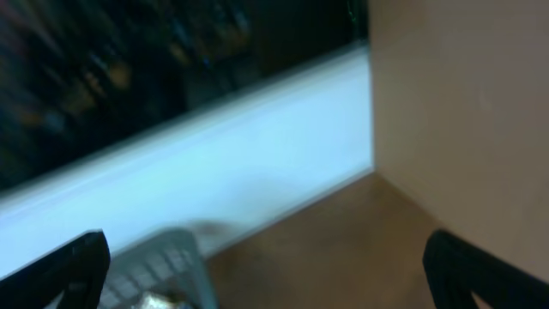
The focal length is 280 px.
Between the point at (348, 264) and the point at (458, 20), which is at greater depth? -> The point at (348, 264).
Please report the distance between the lens and the point at (370, 39). -> 653 millimetres.
Give the depth of the point at (395, 98) relative to the camera. -> 670 millimetres.
Say the depth of the point at (50, 284). -> 67 millimetres.
What's the camera depth reading for the point at (174, 19)? -> 630 millimetres.
Next, the distance between the point at (370, 39) and the point at (174, 19). -> 455 millimetres.
What's the z-distance of the point at (215, 49) from the camera? -> 677 millimetres.
how far apart the point at (395, 98) and the point at (50, 284) -> 718 millimetres.
